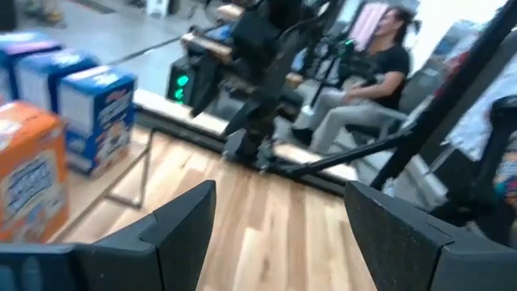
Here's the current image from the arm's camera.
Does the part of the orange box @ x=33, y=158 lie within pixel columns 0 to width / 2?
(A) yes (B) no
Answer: (A) yes
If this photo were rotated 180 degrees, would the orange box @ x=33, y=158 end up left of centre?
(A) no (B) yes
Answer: (A) no
